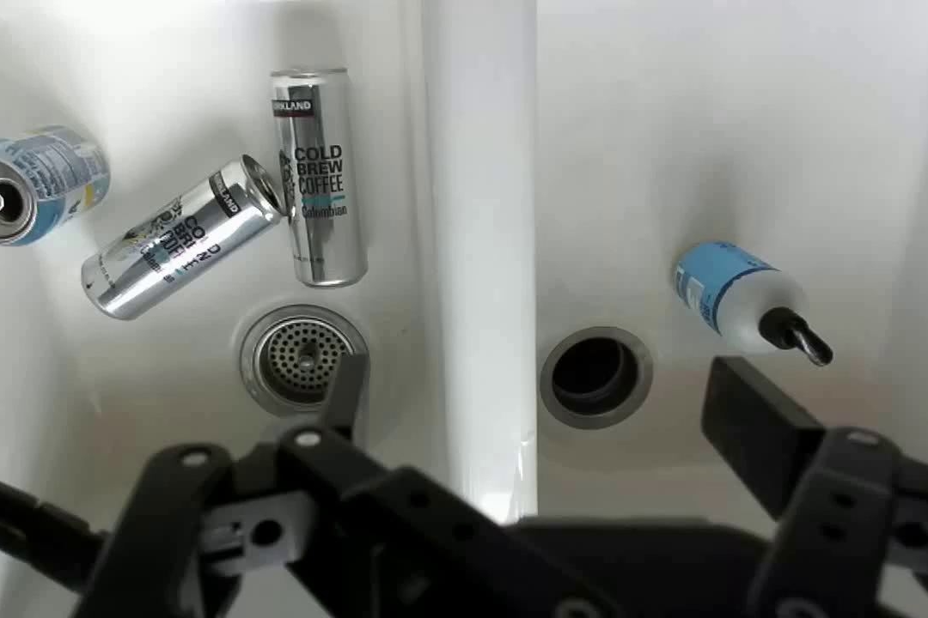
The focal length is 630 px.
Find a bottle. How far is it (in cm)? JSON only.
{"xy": [741, 296], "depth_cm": 47.9}
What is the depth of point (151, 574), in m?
0.083
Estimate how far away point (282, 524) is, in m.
0.115
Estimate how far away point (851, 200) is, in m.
0.568
